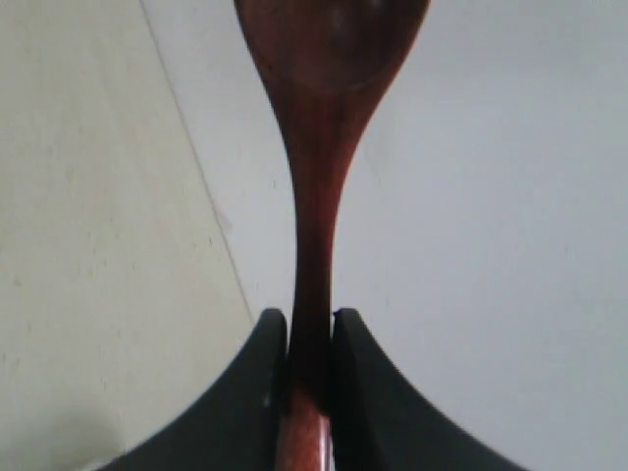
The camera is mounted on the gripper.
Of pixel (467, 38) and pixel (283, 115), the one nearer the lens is pixel (283, 115).
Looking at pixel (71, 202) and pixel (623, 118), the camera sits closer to pixel (623, 118).
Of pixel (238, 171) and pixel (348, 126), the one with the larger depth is pixel (238, 171).
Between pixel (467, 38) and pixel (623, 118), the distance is nine centimetres.
